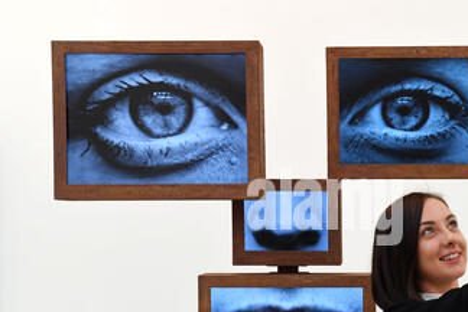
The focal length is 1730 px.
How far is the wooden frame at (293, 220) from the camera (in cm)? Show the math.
Endpoints: (231, 223), (342, 223)
Actual span: about 27.5 cm
Apparent span = 342 - 231 = 111 px
Depth = focal length * actual span / apparent span = 1730 * 27.5 / 111 = 428.6 cm
